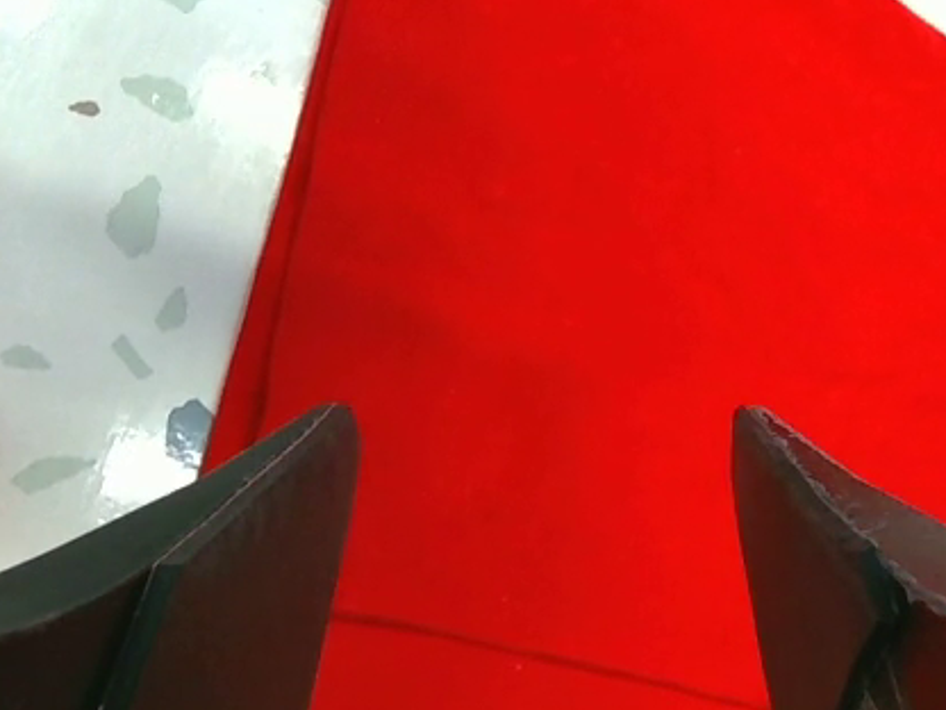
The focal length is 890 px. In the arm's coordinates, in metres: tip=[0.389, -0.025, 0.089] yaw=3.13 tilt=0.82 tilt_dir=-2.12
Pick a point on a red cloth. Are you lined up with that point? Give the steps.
Red cloth: pixel (637, 176)
Going straight down, the gripper lands at: (397, 330)
Error right in the image: about 0.068 m
Error up in the image: about 0.036 m
Image right, in the arm's axes = (cos(yaw), sin(yaw)) = (cos(3.13), sin(3.13)) = (-1.000, 0.012)
Image up, in the arm's axes = (-sin(yaw), cos(yaw)) = (-0.012, -1.000)
Move = error right * image right + error up * image up = 0.068 * (-1.000, 0.012) + 0.036 * (-0.012, -1.000) = (-0.068, -0.035) m
New position = tip + move = (0.389, -0.025) + (-0.068, -0.035) = (0.321, -0.060) m
Length of the move = sqrt((-0.068)^2 + (-0.035)^2) = 0.076 m
Lined up (within 0.02 m)? 0.076 >= 0.02, so no
